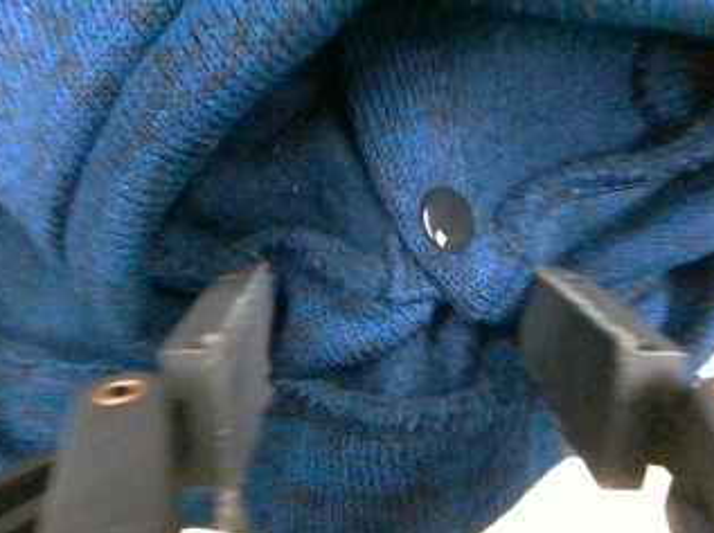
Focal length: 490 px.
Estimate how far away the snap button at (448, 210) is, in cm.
8.9
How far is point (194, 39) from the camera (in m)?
0.078
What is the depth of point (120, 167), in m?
0.076
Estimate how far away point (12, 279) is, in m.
0.096
